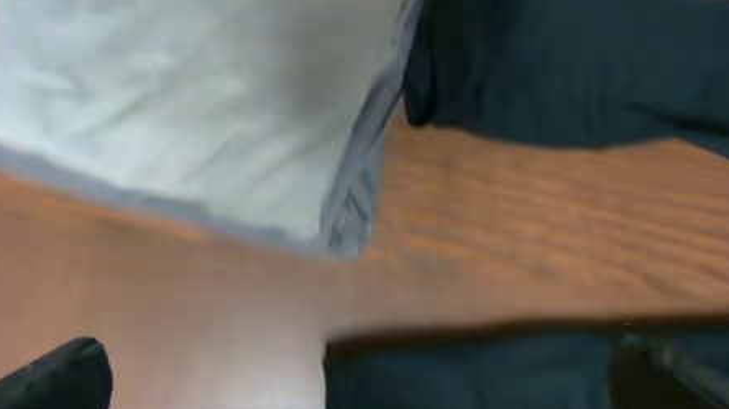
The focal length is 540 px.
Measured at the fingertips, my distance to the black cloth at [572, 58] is 14.0 inches.
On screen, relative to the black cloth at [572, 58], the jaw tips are lower.
